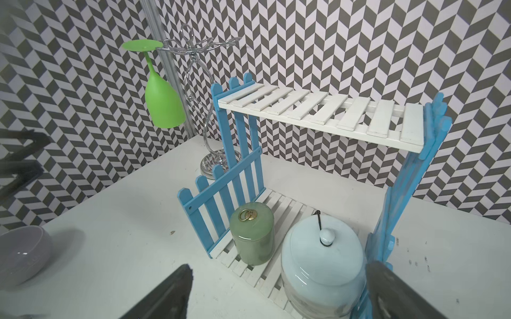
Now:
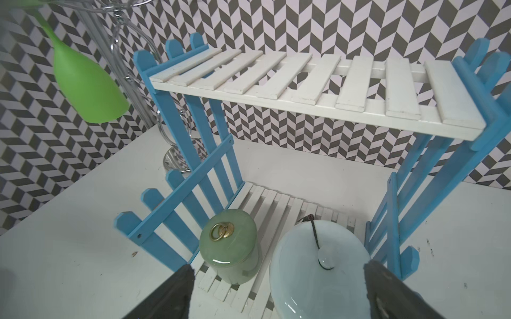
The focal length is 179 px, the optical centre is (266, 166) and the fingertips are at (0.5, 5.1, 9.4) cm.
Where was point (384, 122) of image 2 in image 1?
[364, 137]
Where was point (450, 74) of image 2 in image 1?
[417, 113]
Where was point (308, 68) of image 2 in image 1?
[324, 102]
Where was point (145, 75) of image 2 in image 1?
[215, 98]
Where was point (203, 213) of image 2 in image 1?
[231, 205]
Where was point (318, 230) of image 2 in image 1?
[322, 219]
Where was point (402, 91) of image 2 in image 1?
[381, 120]
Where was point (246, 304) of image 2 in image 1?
[258, 282]
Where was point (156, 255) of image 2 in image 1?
[196, 229]
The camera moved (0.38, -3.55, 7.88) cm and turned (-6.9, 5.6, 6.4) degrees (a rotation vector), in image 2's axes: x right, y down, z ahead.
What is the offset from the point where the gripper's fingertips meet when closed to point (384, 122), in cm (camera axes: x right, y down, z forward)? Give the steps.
Match in image 1: (364, 137)
Lens distortion: small
With the camera's turn undone = (364, 137) rotated by (6.9, -5.6, -6.4) degrees = (340, 107)
Parallax in x = 340 - 384 = -44 px
Pixels from centre = 340 - 266 = 74 px
Depth = (focal length × move right - pixels from centre × move ahead) / parallax = (179 × 0.38 - 74 × 7.88) / (-44) = (68.02 - 583.12) / (-44) = -515.1 / (-44) = 11.7 cm
Right of the camera ≈ 7.7 cm
Down from the camera ≈ -2.7 cm
Offset = (right, down, depth) - fingertips = (7.7, -2.7, 11.7) - (0.5, 5.1, 9.4) = (7.2, -7.8, 2.3) cm
Between the fingers? no
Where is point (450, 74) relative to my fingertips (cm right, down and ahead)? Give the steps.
Match in image 1: (417, 113)
Lens distortion: small
With the camera's turn undone = (417, 113) rotated by (6.9, -5.6, -6.4) degrees = (388, 78)
Parallax in x = 388 - 450 = -62 px
Pixels from centre = 388 - 266 = 122 px
Depth = (focal length × move right - pixels from centre × move ahead) / parallax = (179 × 0.38 - 122 × 7.88) / (-62) = (68.02 - 961.36) / (-62) = -893.34 / (-62) = 14.4 cm
Right of the camera ≈ 14.8 cm
Down from the camera ≈ -7.0 cm
Offset = (right, down, depth) - fingertips = (14.8, -7.0, 14.4) - (0.5, 5.1, 9.4) = (14.3, -12.1, 5.0) cm
Between the fingers? no
